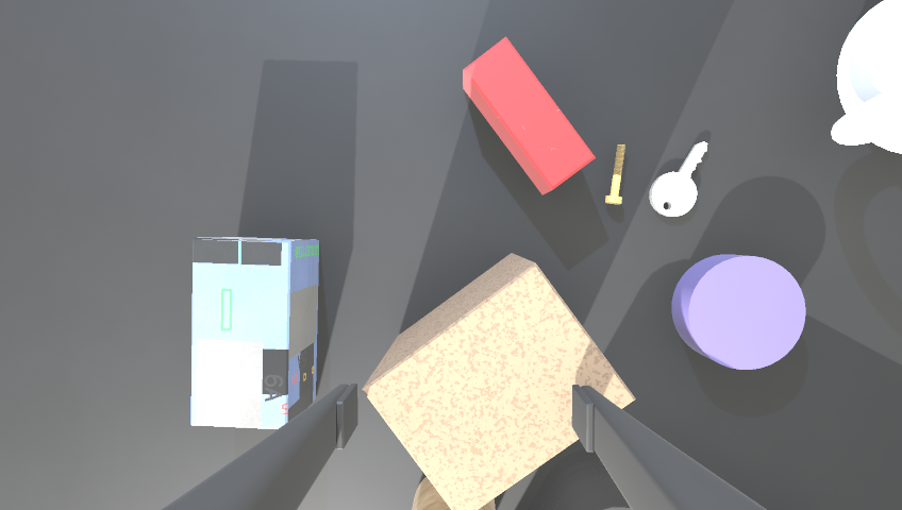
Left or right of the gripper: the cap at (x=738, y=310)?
Looks like right.
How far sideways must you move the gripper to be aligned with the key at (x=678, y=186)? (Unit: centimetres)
Roughly 10.3 cm right for the key at (x=678, y=186).
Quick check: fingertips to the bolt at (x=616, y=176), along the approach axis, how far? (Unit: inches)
Around 3.1 in forward.
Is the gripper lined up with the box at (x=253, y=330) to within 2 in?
no
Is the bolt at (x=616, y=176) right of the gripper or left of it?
The answer is right.
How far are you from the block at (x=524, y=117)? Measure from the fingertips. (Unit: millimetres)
I'd put it at 122 mm.
